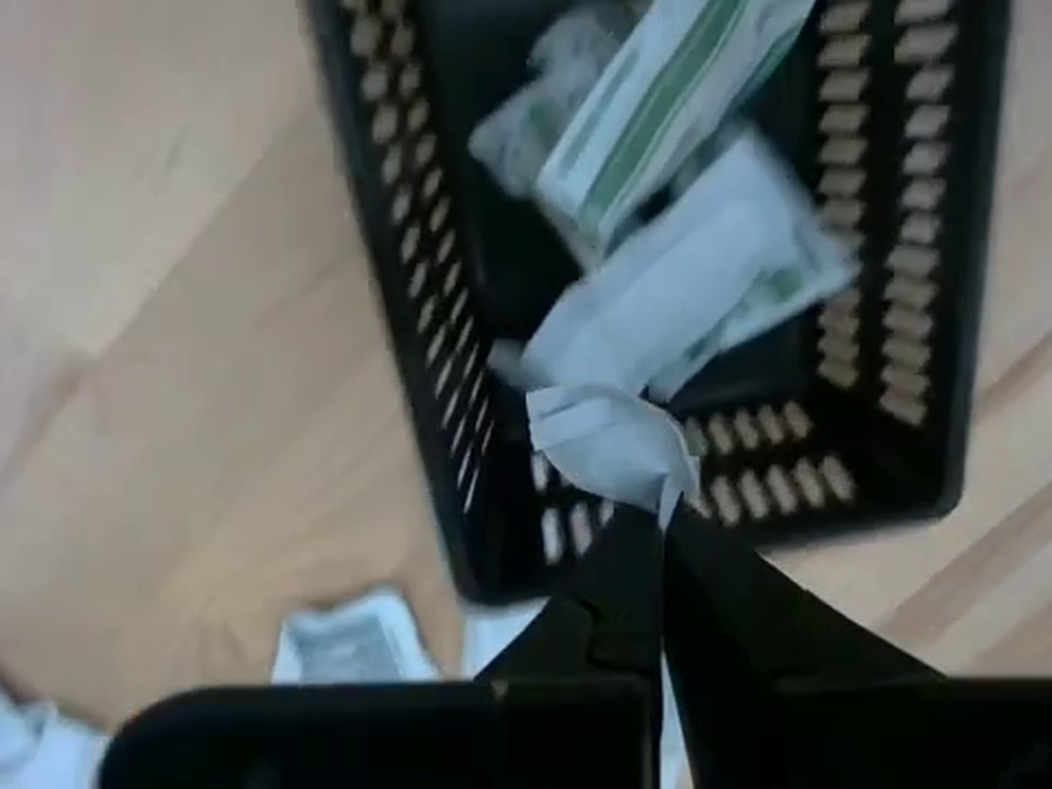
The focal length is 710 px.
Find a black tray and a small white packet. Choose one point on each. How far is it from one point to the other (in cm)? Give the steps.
Black tray: at (825, 413), depth ≈ 18.3 cm
Small white packet: at (351, 643), depth ≈ 20.9 cm
Offset across the image ≈ 14.7 cm
Depth offset = 20.9 − 18.3 = 2.6 cm
Total distance = √(offset across the image² + depth offset²) = √(14.7² + 2.6²) = 14.9 cm
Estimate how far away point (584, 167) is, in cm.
14.0
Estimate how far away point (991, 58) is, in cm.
11.8
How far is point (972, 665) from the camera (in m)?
0.26
